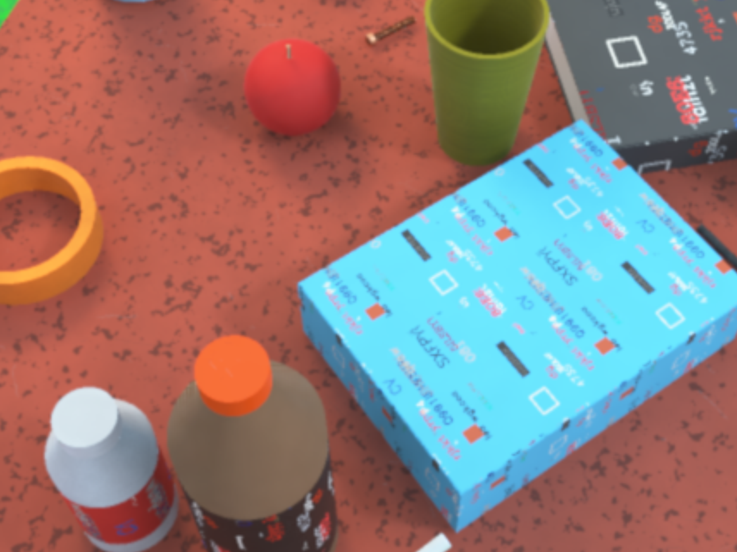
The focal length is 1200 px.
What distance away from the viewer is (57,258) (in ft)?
2.336

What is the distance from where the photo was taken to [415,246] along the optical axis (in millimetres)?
675

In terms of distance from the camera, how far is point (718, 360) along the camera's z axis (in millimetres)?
695

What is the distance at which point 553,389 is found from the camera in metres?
0.626

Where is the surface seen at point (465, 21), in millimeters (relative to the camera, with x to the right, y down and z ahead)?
(60, -157, 734)

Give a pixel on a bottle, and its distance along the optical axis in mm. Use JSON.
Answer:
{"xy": [111, 472], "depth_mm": 571}

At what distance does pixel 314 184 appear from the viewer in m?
0.767

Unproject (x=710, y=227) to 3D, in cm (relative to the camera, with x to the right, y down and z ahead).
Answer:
(21.4, -3.0, 74.3)

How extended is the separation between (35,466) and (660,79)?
1.463 feet

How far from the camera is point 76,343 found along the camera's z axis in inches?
27.94

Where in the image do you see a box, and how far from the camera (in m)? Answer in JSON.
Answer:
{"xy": [520, 318], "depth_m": 0.649}

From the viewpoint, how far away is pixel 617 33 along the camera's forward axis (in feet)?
2.583

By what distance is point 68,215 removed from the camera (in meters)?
0.758
